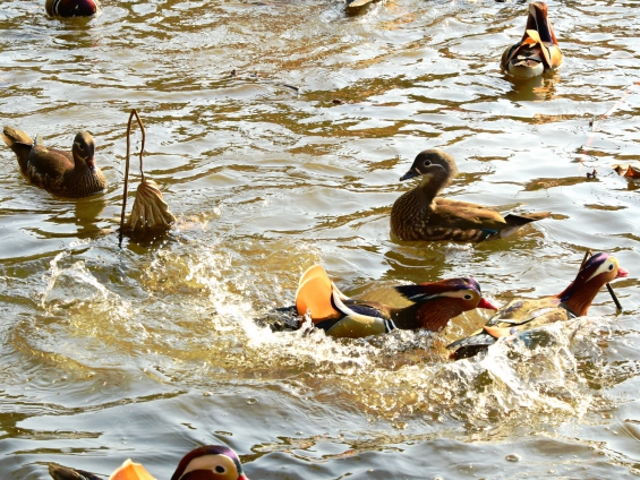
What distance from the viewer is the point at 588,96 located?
9840 millimetres

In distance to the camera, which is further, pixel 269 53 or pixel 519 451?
pixel 269 53

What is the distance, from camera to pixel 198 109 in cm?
927

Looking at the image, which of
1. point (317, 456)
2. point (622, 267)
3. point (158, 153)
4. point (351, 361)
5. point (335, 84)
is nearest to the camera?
point (317, 456)

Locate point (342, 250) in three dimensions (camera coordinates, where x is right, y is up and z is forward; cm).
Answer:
(16, -8, 699)

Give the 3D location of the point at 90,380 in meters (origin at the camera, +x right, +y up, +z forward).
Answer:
(-1.22, -0.75, 5.20)

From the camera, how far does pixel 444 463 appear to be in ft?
15.2

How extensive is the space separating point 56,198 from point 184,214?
4.02 ft

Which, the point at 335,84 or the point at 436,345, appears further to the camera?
the point at 335,84

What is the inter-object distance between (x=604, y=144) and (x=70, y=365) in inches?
212

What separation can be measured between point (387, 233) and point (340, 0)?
6.10 m

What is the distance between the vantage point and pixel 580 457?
4.74 metres

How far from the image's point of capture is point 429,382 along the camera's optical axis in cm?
541

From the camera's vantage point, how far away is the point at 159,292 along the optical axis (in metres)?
6.26

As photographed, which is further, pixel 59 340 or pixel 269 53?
pixel 269 53

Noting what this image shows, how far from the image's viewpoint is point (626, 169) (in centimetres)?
819

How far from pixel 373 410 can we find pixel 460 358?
0.68 metres

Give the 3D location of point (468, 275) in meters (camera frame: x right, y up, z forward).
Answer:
(1.03, -0.25, 6.92)

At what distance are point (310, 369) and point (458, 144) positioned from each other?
3.79m

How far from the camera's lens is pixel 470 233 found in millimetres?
7191

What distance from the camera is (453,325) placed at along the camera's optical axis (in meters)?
6.20

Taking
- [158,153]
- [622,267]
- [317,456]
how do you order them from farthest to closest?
[158,153] → [622,267] → [317,456]

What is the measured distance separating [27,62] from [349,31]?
144 inches
